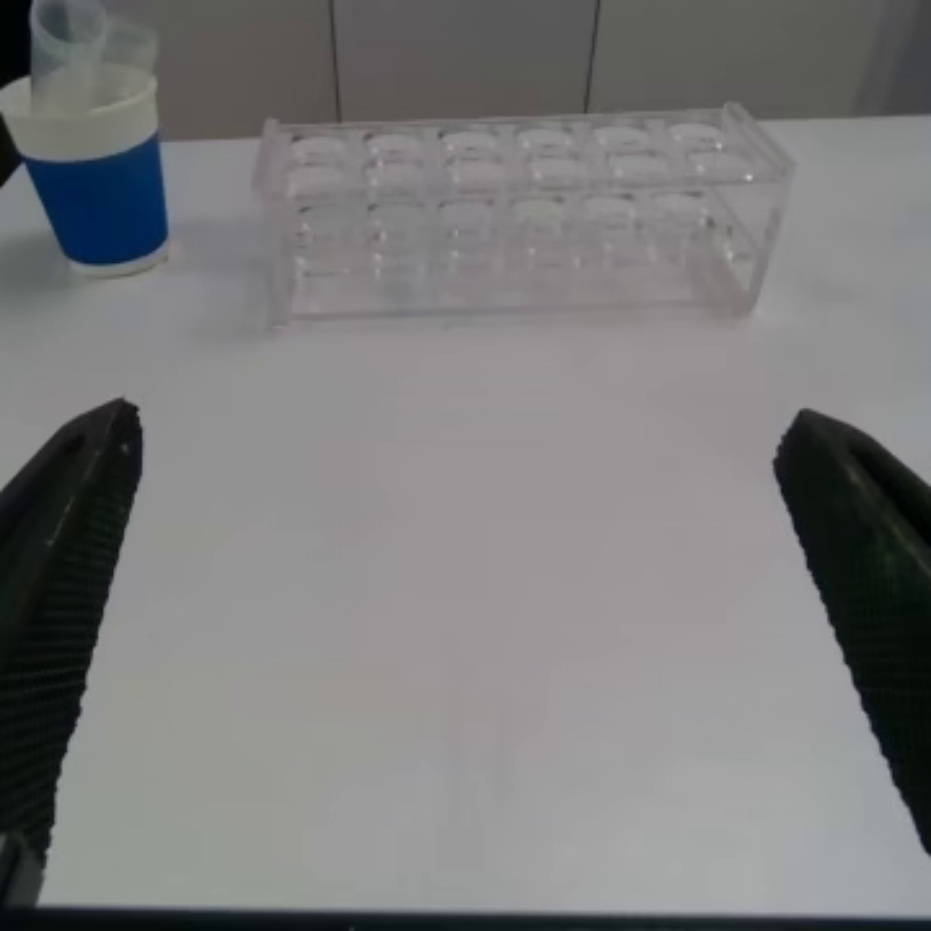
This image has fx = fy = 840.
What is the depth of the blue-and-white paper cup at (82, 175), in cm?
41.7
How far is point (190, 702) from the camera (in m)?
0.259
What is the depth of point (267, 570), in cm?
29.6
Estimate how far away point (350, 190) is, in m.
0.374
